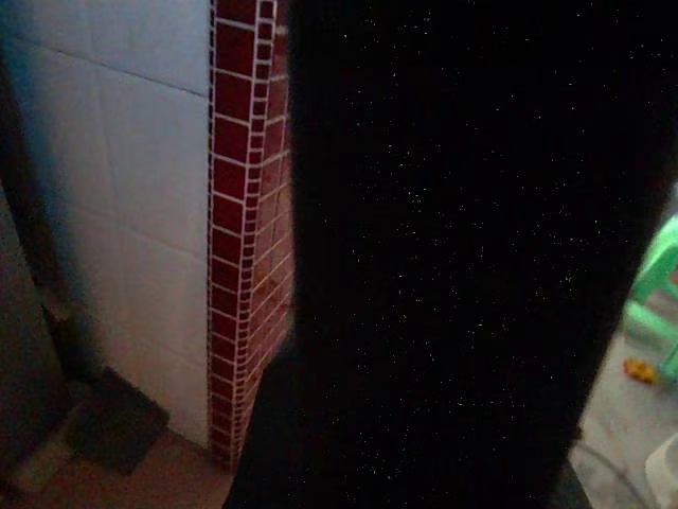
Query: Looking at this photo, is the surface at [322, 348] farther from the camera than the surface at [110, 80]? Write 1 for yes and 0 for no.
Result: 0
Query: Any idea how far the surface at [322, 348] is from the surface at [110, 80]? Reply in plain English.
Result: distance from the surface at [322, 348] to the surface at [110, 80] is roughly 546 millimetres
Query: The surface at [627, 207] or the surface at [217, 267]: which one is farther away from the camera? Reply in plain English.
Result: Of the pair the surface at [627, 207] and the surface at [217, 267], the one farther out is the surface at [217, 267].
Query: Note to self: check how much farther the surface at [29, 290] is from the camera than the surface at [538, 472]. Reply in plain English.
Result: Relative to the camera, the surface at [29, 290] is deeper than the surface at [538, 472] by 556 millimetres.
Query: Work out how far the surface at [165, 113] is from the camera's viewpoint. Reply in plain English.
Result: The depth of the surface at [165, 113] is 486 millimetres.
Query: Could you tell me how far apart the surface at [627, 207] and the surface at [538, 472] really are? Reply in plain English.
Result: In the real scene, the surface at [627, 207] and the surface at [538, 472] are separated by 43 millimetres, point to point.
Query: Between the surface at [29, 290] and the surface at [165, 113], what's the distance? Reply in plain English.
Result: The direct distance between the surface at [29, 290] and the surface at [165, 113] works out to 358 millimetres.
